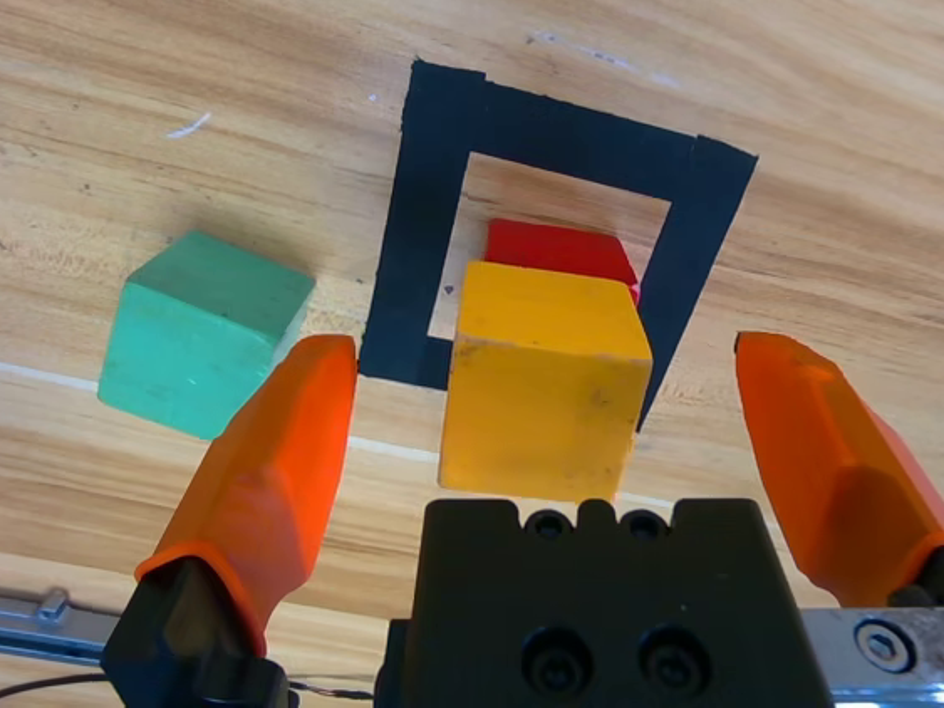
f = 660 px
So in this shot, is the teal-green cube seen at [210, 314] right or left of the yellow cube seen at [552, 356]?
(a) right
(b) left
b
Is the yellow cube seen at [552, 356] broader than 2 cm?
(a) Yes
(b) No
a
